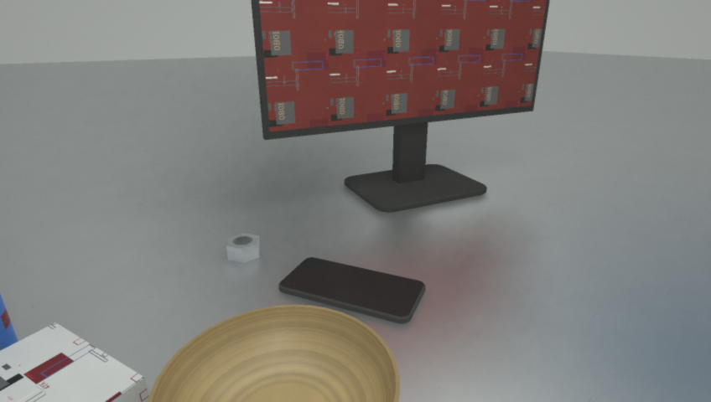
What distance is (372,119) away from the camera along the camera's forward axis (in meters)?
0.69

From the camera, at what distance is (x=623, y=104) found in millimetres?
1606

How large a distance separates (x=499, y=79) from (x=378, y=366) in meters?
0.61

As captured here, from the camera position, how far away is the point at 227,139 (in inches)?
44.50

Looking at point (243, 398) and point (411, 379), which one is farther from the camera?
point (411, 379)

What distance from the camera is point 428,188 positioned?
0.75 metres

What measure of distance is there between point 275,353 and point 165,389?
0.301 feet

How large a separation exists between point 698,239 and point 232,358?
0.62m

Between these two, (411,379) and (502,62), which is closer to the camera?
(411,379)

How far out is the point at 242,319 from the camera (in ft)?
1.20

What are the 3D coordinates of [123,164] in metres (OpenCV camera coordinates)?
(-0.501, -0.079, 0.925)

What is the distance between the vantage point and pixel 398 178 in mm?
769

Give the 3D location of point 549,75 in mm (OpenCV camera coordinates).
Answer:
(1162, -750, 2563)

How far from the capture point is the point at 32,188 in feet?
2.59

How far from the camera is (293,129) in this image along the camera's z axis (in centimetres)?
64.3

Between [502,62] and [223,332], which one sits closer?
[223,332]

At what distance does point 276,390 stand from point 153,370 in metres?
0.11

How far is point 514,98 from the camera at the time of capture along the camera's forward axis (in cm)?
80.4

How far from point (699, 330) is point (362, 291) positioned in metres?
0.33

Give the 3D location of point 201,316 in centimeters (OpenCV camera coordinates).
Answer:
(-15.6, 11.8, 43.3)

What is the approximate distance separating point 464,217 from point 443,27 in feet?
1.01

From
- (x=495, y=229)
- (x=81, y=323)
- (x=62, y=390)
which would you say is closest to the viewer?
(x=62, y=390)

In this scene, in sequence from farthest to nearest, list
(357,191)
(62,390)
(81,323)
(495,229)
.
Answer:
(357,191) > (495,229) > (81,323) > (62,390)
